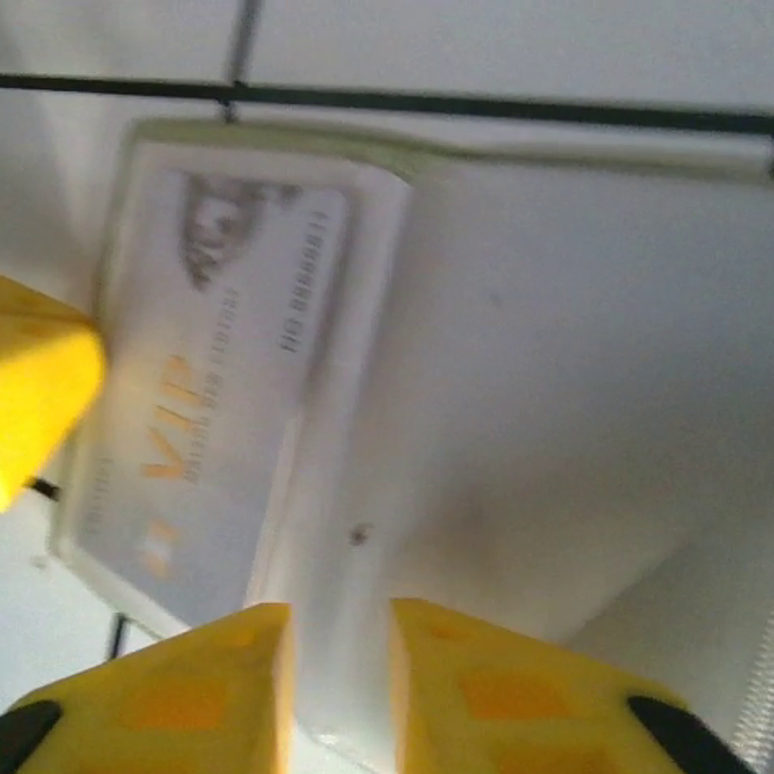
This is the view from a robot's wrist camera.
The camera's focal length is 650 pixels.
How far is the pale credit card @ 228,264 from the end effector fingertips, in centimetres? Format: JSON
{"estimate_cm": 7.0}
